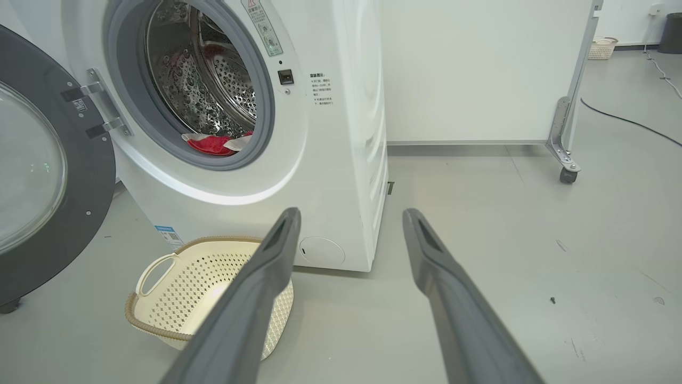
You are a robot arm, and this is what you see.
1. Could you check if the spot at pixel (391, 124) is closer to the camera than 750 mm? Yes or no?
no
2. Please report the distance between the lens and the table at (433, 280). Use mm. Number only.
not in this picture
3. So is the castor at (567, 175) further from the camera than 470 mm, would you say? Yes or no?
yes
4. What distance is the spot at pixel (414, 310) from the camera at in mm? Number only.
599
